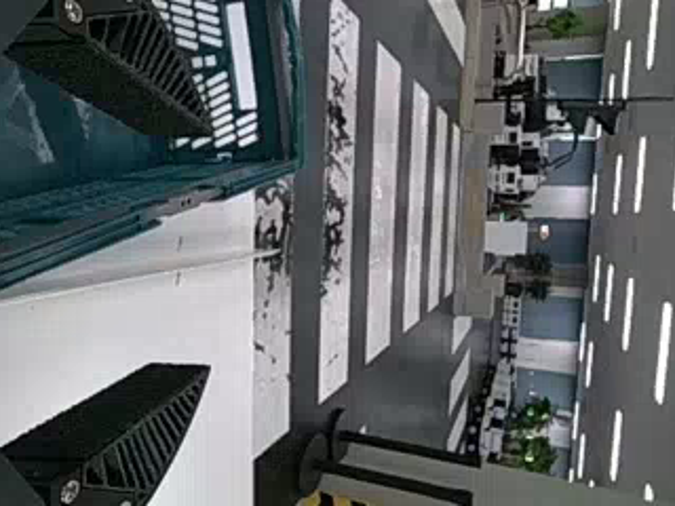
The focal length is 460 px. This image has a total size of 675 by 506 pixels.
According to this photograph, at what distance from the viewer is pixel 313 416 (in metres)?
2.55

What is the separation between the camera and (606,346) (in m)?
9.21

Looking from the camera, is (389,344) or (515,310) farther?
(515,310)

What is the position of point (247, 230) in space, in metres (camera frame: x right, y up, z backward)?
(-0.119, 0.030, -0.624)

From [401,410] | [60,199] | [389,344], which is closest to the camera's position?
[60,199]

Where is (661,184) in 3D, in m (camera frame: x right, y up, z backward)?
(4.541, 0.965, -6.047)

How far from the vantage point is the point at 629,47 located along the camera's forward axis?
8718 millimetres

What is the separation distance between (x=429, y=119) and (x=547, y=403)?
27.151 feet

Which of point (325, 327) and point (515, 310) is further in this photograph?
point (515, 310)

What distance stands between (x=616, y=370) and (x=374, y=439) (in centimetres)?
732.9

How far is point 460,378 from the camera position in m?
7.60

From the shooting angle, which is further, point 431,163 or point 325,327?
point 431,163

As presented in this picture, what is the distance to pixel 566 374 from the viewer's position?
14.17 meters

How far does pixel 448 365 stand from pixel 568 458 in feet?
27.92

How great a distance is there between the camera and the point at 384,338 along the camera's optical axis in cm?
365.0

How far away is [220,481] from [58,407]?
0.896 ft

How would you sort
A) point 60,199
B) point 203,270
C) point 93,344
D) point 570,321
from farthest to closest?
point 570,321 → point 203,270 → point 93,344 → point 60,199

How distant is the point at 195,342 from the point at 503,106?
263.16 inches

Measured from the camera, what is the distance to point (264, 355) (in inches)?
81.39

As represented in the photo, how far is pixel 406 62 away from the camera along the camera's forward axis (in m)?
3.67

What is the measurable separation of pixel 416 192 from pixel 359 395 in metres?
1.97

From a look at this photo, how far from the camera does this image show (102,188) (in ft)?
1.19

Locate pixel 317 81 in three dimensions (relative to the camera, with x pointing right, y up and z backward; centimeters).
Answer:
(-9.8, 87.9, -233.9)
